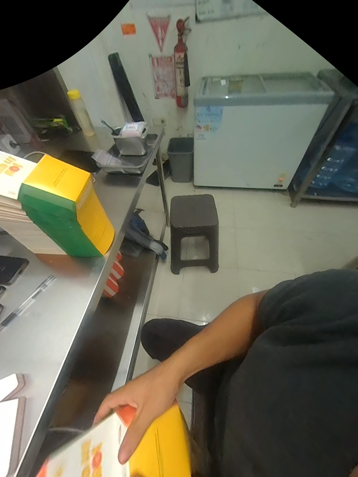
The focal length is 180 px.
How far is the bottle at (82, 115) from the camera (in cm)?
91.7
